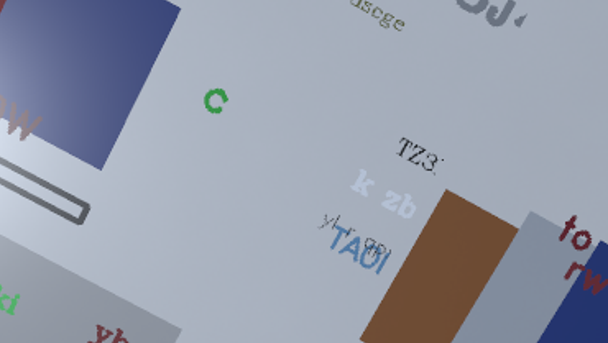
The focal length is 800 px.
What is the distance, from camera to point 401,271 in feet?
0.516

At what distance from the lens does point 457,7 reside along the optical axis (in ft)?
0.493

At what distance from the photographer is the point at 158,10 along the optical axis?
0.508ft

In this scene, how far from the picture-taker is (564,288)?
0.508ft

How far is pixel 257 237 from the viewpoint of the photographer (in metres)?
0.159

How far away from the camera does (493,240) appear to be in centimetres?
15.5
